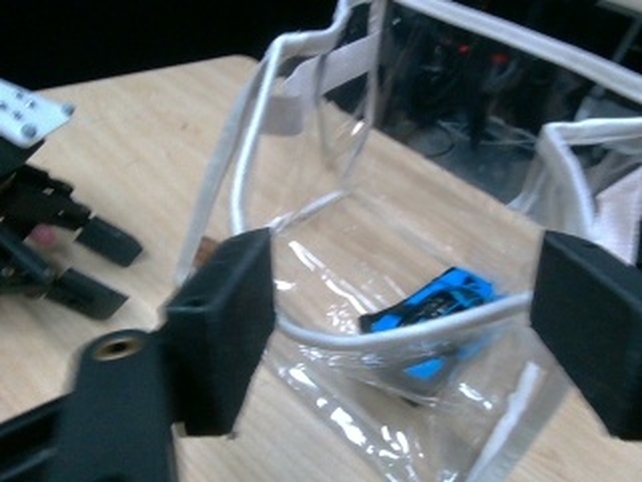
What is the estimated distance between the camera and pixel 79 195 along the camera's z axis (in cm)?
40.1

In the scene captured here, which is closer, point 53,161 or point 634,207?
point 634,207

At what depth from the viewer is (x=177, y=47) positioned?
141.9 cm

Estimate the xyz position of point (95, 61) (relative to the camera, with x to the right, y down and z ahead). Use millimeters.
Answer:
(-633, -507, 1285)

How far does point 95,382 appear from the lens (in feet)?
0.203

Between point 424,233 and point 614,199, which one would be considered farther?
point 424,233

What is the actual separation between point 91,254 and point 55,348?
86 millimetres

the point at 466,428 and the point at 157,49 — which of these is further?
the point at 157,49

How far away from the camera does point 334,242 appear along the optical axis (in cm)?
40.2

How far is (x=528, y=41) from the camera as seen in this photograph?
10.65 inches

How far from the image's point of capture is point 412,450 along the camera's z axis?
268mm

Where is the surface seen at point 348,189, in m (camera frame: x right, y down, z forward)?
(0.030, -0.055, 0.466)

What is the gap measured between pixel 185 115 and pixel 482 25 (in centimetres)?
36.5

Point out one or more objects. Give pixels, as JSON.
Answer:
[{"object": "bag", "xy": [416, 332]}]

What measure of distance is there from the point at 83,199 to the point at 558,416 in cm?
42.1

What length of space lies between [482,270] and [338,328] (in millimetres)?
162

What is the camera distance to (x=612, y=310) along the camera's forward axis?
0.230 ft

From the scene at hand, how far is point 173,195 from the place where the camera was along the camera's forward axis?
1.373 ft
